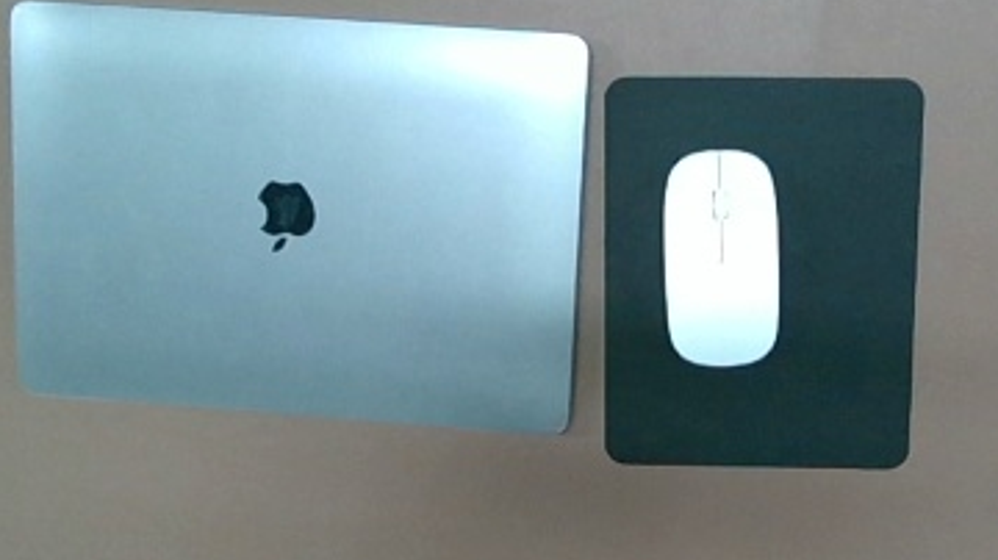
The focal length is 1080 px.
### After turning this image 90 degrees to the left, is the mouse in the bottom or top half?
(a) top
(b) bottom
(a) top

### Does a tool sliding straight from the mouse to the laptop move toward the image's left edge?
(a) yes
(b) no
(a) yes

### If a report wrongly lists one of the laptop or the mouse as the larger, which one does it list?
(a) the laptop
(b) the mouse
(b) the mouse

